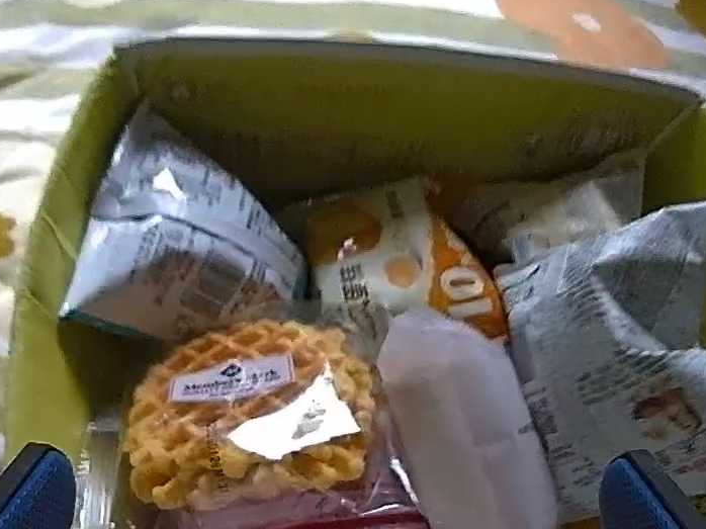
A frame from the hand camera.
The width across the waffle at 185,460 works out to 3.3 in.
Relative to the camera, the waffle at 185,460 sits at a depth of 7.1 in.
